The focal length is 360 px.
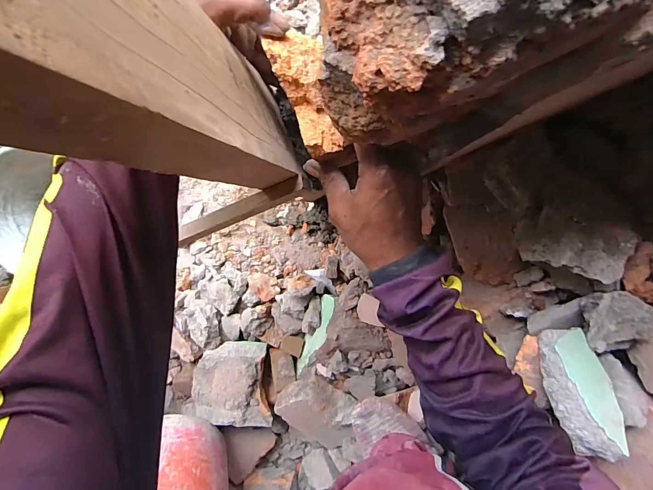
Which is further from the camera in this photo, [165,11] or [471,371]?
[471,371]

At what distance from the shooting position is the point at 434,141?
0.36 metres

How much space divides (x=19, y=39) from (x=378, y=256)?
248 mm

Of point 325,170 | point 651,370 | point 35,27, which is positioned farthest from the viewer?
point 651,370

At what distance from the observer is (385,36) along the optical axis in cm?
17.2

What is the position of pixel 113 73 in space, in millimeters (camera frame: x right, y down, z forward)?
(-67, -54, 114)

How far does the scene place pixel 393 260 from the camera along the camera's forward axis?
0.966ft

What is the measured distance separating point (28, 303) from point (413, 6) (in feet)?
0.85

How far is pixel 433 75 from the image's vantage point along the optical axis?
0.17 meters

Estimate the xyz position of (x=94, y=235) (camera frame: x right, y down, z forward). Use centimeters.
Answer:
(-14.7, -0.6, 23.0)

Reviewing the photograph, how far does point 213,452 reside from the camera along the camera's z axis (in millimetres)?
647

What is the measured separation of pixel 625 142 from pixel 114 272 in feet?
1.56

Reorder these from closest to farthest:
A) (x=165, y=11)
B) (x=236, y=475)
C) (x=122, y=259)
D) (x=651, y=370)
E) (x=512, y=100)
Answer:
(x=165, y=11) → (x=512, y=100) → (x=122, y=259) → (x=651, y=370) → (x=236, y=475)

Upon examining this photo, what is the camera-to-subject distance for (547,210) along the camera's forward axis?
1.226ft

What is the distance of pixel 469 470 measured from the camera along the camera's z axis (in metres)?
0.32

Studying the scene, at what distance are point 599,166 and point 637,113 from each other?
0.06 m

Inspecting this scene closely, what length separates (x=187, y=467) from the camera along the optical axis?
59.6cm

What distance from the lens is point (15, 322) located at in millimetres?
208

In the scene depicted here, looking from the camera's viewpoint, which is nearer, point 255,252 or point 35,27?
point 35,27

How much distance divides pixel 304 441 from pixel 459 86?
78.6 cm

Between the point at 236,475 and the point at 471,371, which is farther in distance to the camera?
the point at 236,475

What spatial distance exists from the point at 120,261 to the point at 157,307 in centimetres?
4.5

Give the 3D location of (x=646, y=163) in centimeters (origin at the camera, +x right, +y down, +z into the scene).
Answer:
(32.0, -8.1, 36.3)
